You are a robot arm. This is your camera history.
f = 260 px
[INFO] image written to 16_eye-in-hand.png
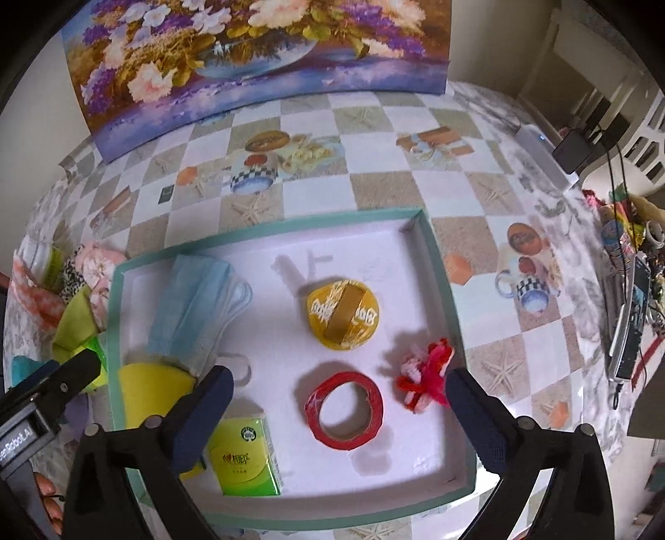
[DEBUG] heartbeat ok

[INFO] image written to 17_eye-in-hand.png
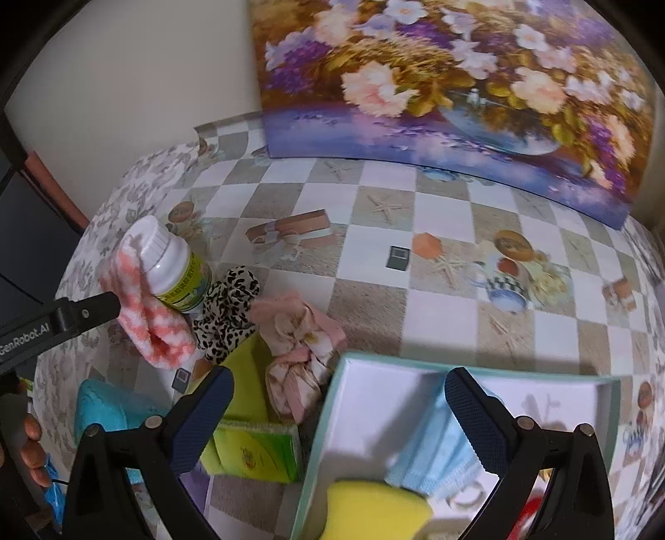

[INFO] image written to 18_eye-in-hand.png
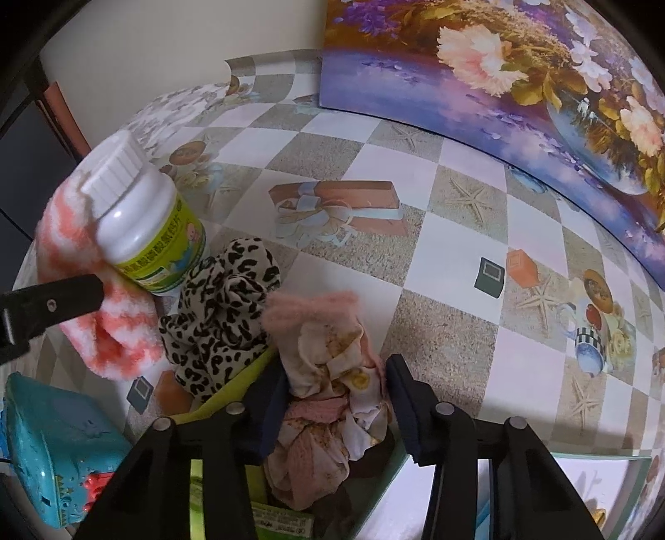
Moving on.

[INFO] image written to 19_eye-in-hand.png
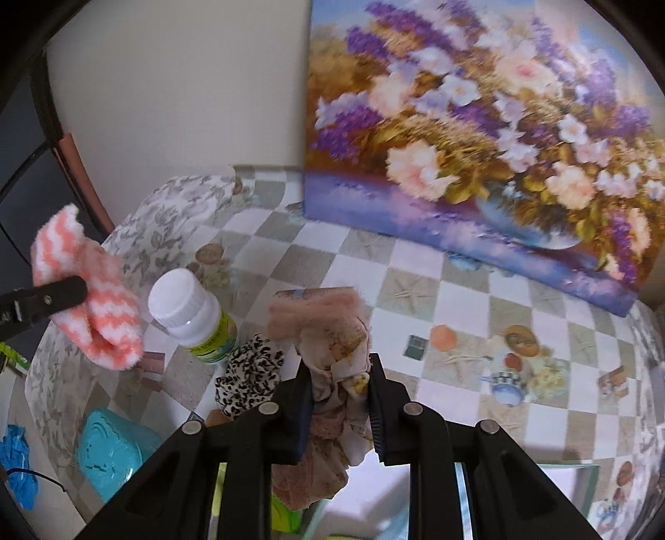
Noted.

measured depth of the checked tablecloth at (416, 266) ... 0.302m.
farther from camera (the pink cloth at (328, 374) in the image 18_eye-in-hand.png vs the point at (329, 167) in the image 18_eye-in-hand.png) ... The point at (329, 167) in the image 18_eye-in-hand.png.
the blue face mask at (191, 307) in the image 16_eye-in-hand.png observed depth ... 0.170m.
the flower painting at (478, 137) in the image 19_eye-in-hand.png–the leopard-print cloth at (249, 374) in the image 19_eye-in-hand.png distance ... 0.338m.
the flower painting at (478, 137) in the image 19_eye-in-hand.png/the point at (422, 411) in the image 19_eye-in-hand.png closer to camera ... The point at (422, 411) in the image 19_eye-in-hand.png.
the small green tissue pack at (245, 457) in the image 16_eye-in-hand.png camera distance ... 0.140m.
